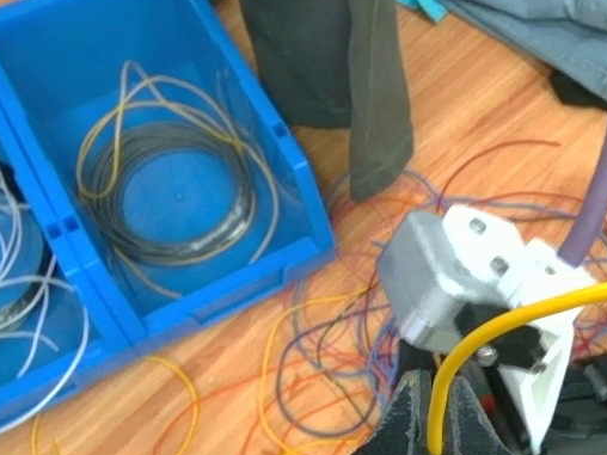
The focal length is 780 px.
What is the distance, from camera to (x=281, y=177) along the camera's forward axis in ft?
1.89

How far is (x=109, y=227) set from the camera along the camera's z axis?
0.61 m

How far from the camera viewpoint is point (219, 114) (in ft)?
2.15

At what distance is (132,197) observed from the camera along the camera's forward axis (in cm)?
63.4

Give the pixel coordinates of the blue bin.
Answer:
(185, 37)

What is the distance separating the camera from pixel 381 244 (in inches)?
24.03

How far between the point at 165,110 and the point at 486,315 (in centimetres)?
49.0

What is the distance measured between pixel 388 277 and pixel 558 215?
0.41 meters

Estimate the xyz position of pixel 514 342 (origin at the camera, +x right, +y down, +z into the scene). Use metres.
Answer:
(0.062, 0.034, 0.220)

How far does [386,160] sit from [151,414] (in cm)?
24.5

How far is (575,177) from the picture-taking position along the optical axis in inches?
24.74

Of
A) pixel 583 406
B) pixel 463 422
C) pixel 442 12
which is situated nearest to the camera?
pixel 463 422

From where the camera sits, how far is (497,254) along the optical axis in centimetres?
22.6

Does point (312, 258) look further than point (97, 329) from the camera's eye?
Yes

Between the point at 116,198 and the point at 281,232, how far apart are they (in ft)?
0.42

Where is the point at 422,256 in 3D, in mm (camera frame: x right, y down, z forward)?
(35, 8, 223)

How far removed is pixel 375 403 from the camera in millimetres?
556

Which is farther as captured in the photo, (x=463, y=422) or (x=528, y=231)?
(x=528, y=231)
